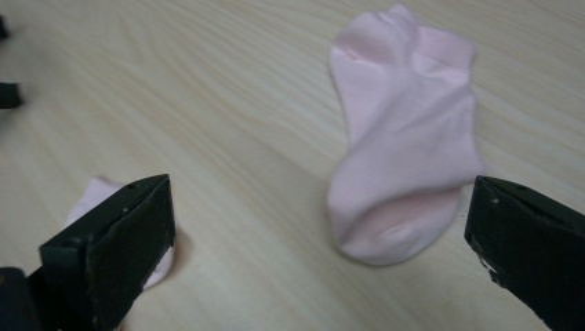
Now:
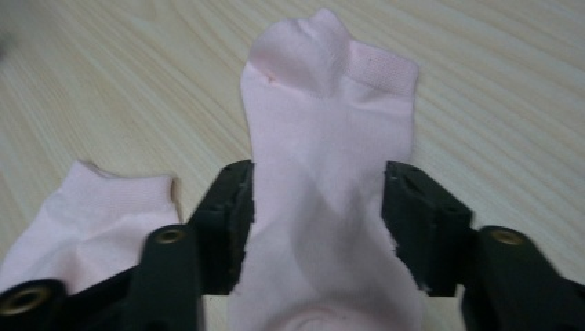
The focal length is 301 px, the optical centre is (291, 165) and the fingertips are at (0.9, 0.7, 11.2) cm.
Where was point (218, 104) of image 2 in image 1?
[196, 124]
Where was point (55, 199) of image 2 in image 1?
[80, 206]
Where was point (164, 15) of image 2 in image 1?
[150, 60]
